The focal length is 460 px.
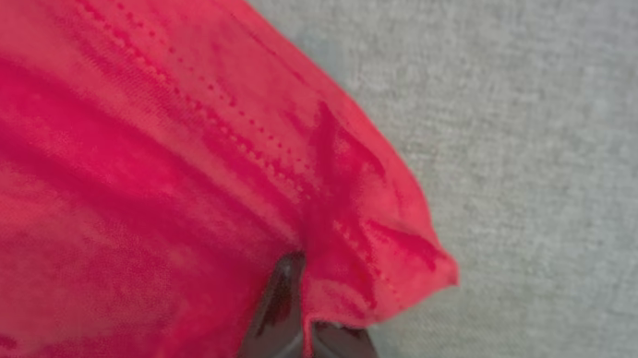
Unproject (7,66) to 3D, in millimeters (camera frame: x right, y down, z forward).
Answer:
(-58, -21, 83)

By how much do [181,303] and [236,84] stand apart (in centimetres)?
4.7

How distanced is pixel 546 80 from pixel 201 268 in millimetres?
81

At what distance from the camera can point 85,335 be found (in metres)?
0.092

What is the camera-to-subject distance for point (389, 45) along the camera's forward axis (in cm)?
9.2

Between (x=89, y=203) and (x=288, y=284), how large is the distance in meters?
0.044

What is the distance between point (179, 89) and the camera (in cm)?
8.7

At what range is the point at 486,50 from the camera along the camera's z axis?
95 mm

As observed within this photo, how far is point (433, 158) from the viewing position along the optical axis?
9.6 cm

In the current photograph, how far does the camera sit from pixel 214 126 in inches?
3.46

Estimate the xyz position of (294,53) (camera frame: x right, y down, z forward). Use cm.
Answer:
(-0.5, -2.4, 8.9)

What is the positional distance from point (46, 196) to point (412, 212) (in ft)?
0.244

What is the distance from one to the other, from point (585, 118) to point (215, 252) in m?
0.082

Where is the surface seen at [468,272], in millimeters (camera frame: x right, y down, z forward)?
(33, 21, 100)

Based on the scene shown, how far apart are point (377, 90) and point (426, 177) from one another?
2.0 centimetres

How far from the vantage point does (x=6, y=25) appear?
0.267 ft

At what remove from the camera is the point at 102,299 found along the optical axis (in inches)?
3.60

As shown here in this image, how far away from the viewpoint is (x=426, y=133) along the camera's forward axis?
95mm
